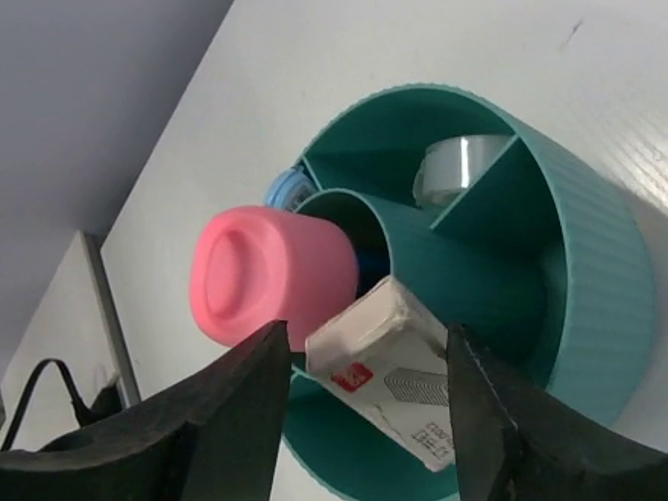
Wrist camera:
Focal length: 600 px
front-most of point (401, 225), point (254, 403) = Point (254, 403).
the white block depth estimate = 14.7 centimetres.
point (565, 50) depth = 26.8 centimetres.
